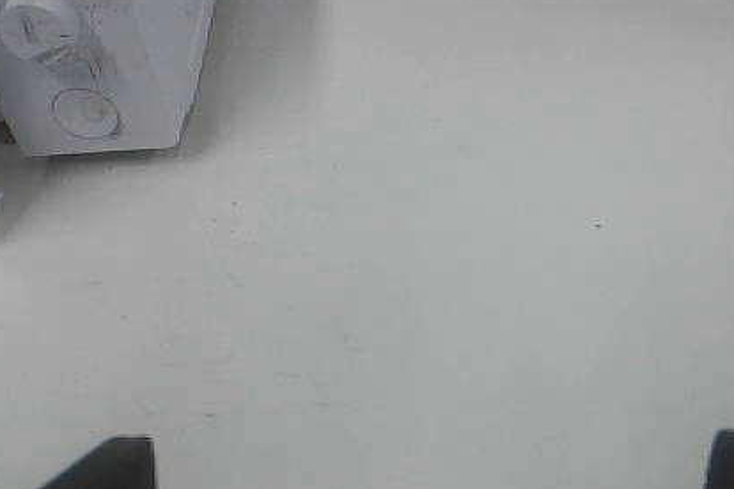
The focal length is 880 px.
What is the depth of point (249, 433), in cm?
41.5
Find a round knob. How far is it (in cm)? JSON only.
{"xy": [41, 25], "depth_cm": 44.4}
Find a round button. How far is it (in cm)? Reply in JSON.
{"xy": [84, 114], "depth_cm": 50.5}
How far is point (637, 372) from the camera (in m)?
0.428
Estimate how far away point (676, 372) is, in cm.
42.7
